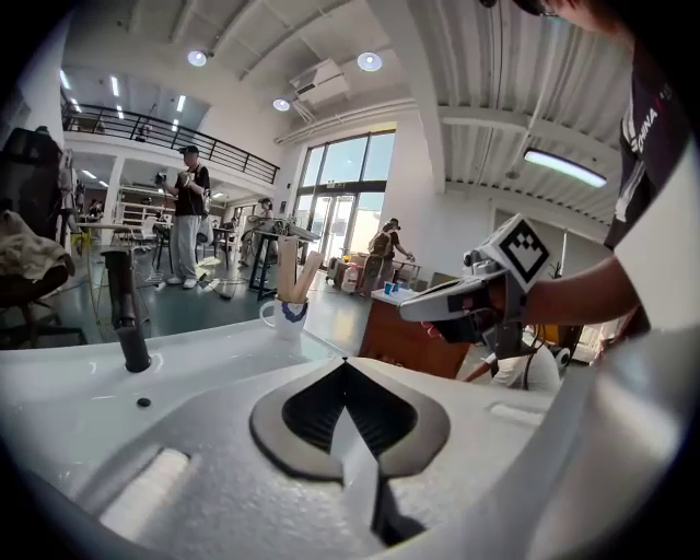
Question: How far away from the viewer does point (x=316, y=191) sit?
A) 2.66 m B) 4.98 m
Answer: B) 4.98 m

Question: How far away from the viewer does the toothbrushes at (x=292, y=268) sit?
A) 0.34 m B) 0.20 m
Answer: A) 0.34 m

Question: How far away from the viewer does point (x=293, y=313) sit?
A) 0.19 m B) 0.33 m
Answer: B) 0.33 m

Question: How far away from the viewer does point (x=275, y=207) sit?
A) 3.36 m B) 5.57 m
Answer: B) 5.57 m

Question: How far away from the viewer does point (x=361, y=129) sit?
A) 14.45 m B) 2.01 m C) 3.88 m D) 7.49 m
Answer: C) 3.88 m

